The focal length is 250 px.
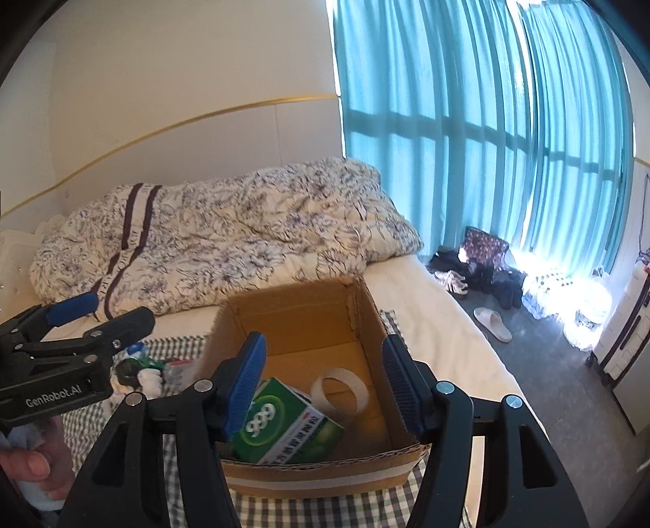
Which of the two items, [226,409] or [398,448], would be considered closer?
[226,409]

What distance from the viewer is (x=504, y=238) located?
5.573 feet

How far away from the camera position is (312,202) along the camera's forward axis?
761 mm

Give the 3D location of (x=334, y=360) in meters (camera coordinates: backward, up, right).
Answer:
(-0.428, -0.155, 0.018)

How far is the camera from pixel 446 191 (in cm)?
151.3

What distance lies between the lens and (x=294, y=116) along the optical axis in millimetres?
1096

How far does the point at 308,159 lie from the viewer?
4.017 feet

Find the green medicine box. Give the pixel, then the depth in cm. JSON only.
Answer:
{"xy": [284, 423], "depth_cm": 20.7}

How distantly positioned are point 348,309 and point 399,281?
0.818 feet

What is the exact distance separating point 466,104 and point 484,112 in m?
0.165

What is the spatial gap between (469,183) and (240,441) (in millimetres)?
1869

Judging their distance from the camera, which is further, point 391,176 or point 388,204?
point 391,176

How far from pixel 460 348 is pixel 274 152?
47.40 inches

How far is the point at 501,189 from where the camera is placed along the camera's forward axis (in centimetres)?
148.0

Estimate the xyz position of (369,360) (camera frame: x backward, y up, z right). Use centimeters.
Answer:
(-38.9, -14.3, 7.3)

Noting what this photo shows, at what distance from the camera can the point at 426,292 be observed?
1.834ft

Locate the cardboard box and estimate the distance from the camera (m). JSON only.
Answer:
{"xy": [301, 313], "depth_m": 0.408}

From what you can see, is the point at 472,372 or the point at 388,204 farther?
the point at 388,204

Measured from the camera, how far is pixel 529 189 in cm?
145.3
